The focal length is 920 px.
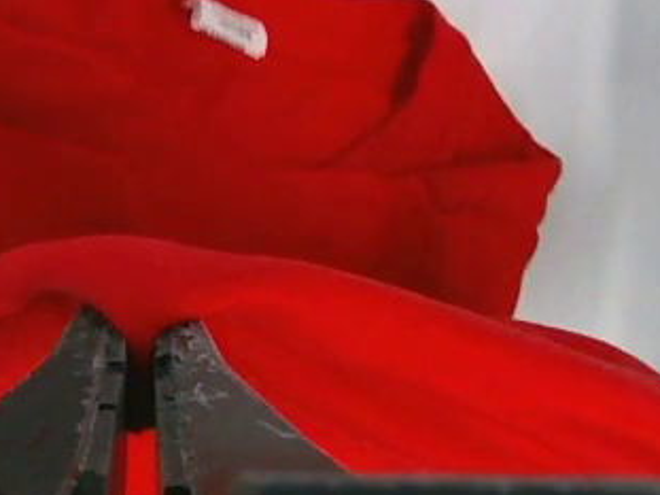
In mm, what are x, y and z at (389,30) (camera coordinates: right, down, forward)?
(20, -80, 341)

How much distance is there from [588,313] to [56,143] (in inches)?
10.46

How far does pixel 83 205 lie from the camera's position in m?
0.269

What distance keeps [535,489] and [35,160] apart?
0.243m

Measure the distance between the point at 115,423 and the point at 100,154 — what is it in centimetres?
19.2

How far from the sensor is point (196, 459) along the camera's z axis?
0.080 meters

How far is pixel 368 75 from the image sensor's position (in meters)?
0.338

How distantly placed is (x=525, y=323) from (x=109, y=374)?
32.1 centimetres

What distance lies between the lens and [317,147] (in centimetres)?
32.8

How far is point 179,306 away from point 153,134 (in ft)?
0.521

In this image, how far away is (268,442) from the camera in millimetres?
86

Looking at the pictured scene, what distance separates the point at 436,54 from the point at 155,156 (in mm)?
120

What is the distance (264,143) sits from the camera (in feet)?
1.030

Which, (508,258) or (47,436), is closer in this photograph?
(47,436)

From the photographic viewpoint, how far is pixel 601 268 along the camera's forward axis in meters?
0.435

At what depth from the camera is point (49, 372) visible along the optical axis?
102 millimetres

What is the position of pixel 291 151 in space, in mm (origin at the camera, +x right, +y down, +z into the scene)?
(-15, -34, 322)

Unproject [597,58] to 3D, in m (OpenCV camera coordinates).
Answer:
(0.111, -0.081, 0.413)

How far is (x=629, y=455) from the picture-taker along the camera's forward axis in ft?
0.753
